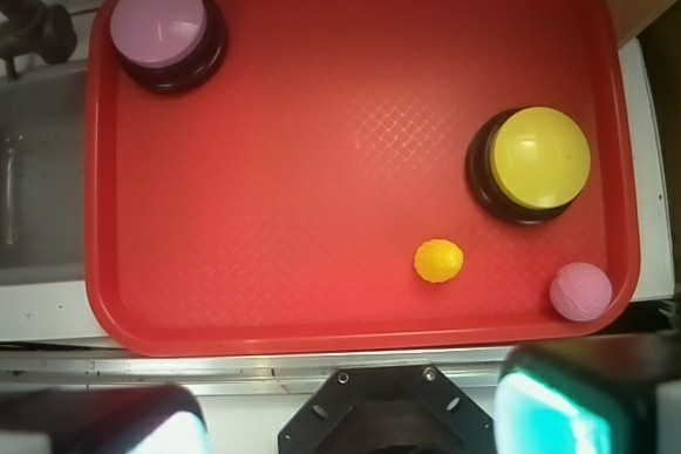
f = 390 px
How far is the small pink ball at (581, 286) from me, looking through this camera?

26.9 centimeters.

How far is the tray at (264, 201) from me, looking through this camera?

29.8 centimeters.

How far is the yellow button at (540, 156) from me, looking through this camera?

26.0 centimeters.

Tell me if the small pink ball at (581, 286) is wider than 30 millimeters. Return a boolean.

True

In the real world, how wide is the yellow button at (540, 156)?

7.1 centimeters.

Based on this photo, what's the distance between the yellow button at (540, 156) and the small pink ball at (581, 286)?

9.6 centimeters.

